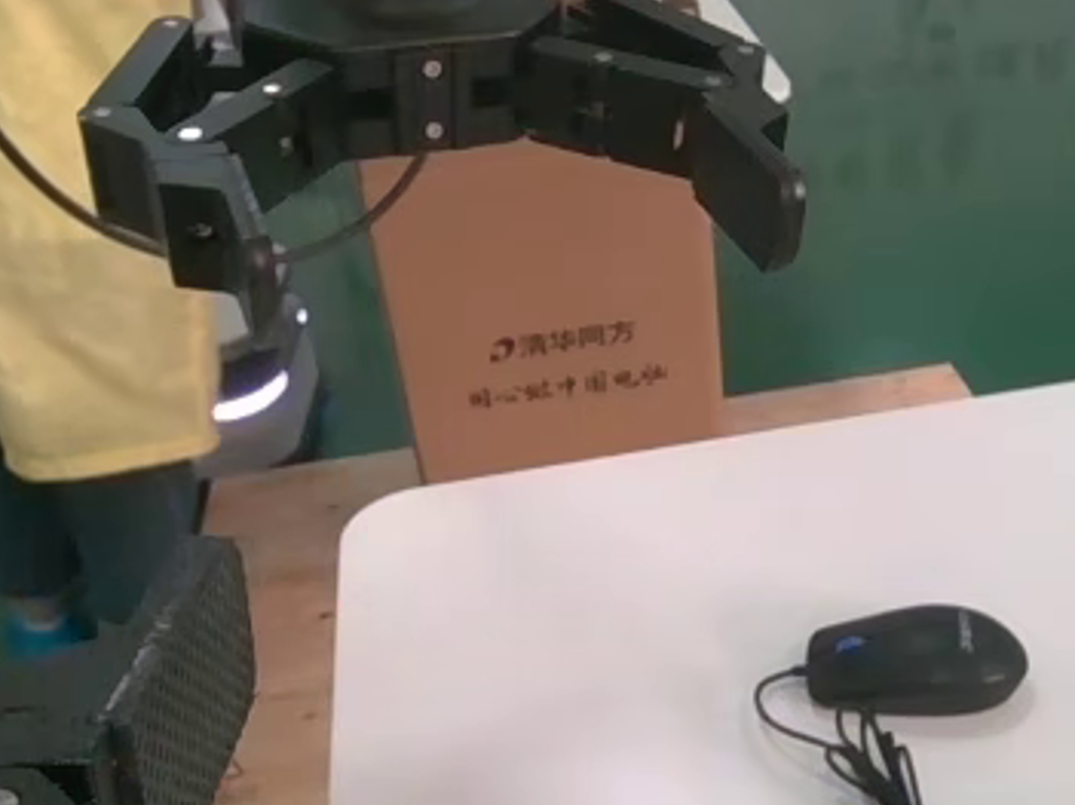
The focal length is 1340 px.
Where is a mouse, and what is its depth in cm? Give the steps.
Position in the image: (926, 659)
Endpoints: (807, 661), (1027, 661)
Span in pixels = 1027 - 807 = 220 px
True span: about 9.0 cm
Depth = focal length * true span / span in pixels = 1340 * 9.0 / 220 = 54.8 cm
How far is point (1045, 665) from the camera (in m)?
0.564
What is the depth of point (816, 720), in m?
0.553
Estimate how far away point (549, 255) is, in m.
1.183
